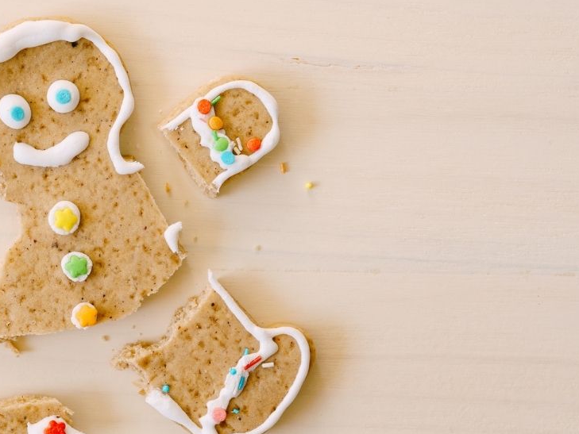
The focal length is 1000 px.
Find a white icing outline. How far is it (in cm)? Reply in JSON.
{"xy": [37, 39], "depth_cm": 22.7}
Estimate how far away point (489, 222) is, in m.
0.244
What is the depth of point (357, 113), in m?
0.240
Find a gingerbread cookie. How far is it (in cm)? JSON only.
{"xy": [62, 182], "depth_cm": 23.3}
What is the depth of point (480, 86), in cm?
24.1
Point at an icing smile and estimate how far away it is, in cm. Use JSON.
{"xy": [52, 151], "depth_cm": 23.0}
